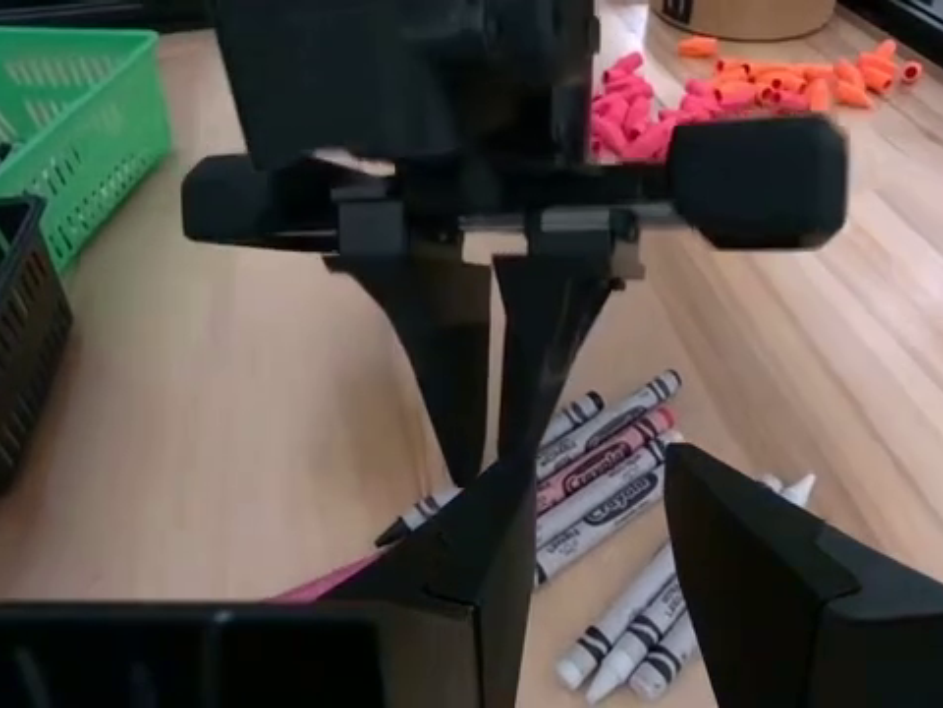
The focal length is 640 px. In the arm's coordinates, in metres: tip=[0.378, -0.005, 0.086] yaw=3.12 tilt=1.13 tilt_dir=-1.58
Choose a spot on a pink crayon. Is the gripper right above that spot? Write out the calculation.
Pink crayon: at (558, 488)
Going straight down, the gripper lands at: (589, 658)
Error right in the image ≈ -0.008 m
Error up in the image ≈ 0.052 m
Image right, in the arm's axes = (cos(yaw), sin(yaw)) = (cos(3.12), sin(3.12)) = (-1.000, 0.022)
Image up, in the arm's axes = (-sin(yaw), cos(yaw)) = (-0.022, -1.000)
Move = error right * image right + error up * image up = -0.008 * (-1.000, 0.022) + 0.052 * (-0.022, -1.000) = (0.007, -0.052) m
Target = tip + move = (0.378, -0.005) + (0.007, -0.052) = (0.385, -0.057) m
Distance to move = sqrt(0.007^2 + (-0.052)^2) = 0.052 m
Lined up (within 0.02 m)? 0.052 >= 0.02, so no
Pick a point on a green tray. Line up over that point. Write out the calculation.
Green tray: at (44, 89)
Going straight down, the gripper lands at: (589, 658)
Error right in the image ≈ -0.293 m
Error up in the image ≈ 0.290 m
Image right, in the arm's axes = (cos(yaw), sin(yaw)) = (cos(3.12), sin(3.12)) = (-1.000, 0.022)
Image up, in the arm's axes = (-sin(yaw), cos(yaw)) = (-0.022, -1.000)
Move = error right * image right + error up * image up = -0.293 * (-1.000, 0.022) + 0.290 * (-0.022, -1.000) = (0.287, -0.296) m
Target = tip + move = (0.378, -0.005) + (0.287, -0.296) = (0.665, -0.301) m
Distance to move = sqrt(0.287^2 + (-0.296)^2) = 0.412 m
Lined up before moving (within 0.02 m)? 0.412 >= 0.02, so no
